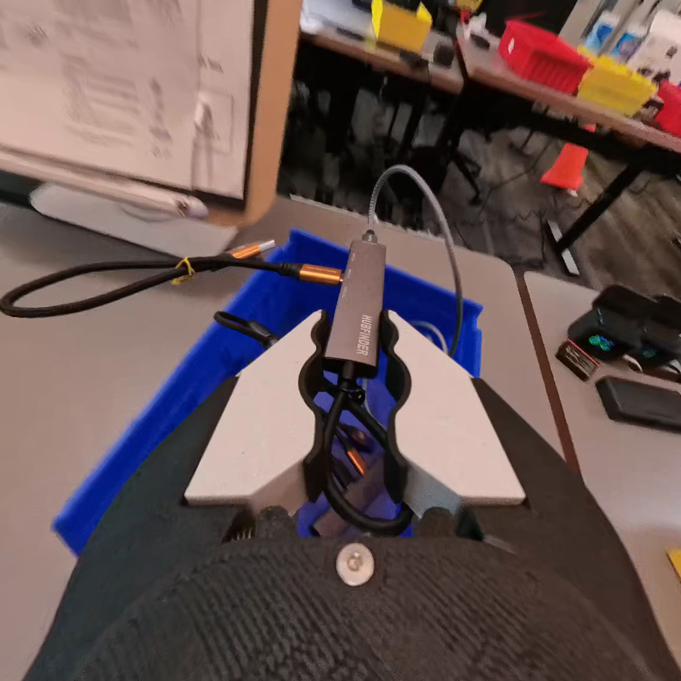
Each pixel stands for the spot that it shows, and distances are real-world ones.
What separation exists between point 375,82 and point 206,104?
4.570 ft

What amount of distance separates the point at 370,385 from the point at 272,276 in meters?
0.157

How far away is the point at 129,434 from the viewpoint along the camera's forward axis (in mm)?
189

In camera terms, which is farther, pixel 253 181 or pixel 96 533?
pixel 253 181

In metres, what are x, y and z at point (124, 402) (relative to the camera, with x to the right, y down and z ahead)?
(-0.193, 0.056, 0.297)

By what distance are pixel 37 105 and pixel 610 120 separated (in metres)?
1.752

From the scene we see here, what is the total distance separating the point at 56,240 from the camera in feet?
1.257

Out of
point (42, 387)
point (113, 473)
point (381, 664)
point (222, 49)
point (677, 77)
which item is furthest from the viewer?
point (677, 77)

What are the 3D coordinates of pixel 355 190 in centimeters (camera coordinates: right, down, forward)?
(9.7, -89.0, 189.4)

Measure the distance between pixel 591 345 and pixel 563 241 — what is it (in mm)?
1971

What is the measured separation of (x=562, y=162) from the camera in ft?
8.327

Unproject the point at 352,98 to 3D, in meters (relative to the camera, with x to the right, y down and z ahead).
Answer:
(0.067, -1.221, 1.614)

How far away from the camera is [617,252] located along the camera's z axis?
2.244 metres

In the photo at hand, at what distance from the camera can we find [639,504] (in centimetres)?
34.6

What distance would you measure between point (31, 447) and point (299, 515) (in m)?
0.218

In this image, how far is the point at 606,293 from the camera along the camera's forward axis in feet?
1.480

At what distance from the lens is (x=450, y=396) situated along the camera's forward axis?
0.085m

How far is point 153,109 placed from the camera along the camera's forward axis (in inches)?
11.25

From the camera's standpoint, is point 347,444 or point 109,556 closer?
point 109,556

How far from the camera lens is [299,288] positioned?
14.56 inches

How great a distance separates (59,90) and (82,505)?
32.9cm

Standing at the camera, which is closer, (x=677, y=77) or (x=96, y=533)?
(x=96, y=533)

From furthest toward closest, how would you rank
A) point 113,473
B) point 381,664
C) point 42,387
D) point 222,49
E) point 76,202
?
point 76,202, point 42,387, point 222,49, point 113,473, point 381,664
